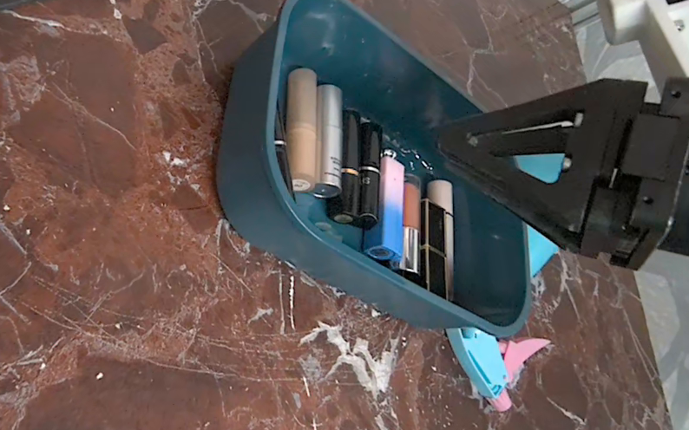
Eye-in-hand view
I'm trying to figure out how much farther back the spot at (415, 130) is than the spot at (155, 308). Any idea? (Unit: millimetres)
Answer: roughly 199 millimetres
I'd like the distance from the camera to the spot at (525, 304). (Unit: millimetres)
Answer: roughly 455 millimetres
Identify whichever of the spot at (580, 128) and the spot at (211, 72) lies farther from the camera.
Answer: the spot at (211, 72)
Next, the distance between the spot at (211, 72) and the spot at (415, 130). (Unit: millimetres)
Answer: roughly 187 millimetres
Out of the spot at (576, 98) and the spot at (25, 72), which is closer in?
Answer: the spot at (25, 72)
How far from the spot at (576, 98) is the spot at (155, 308)? (Unit: millimetres)
Answer: roughly 233 millimetres
how far is it the spot at (25, 72) to the spot at (580, 128)
(Unit: millimetres)
Answer: roughly 279 millimetres
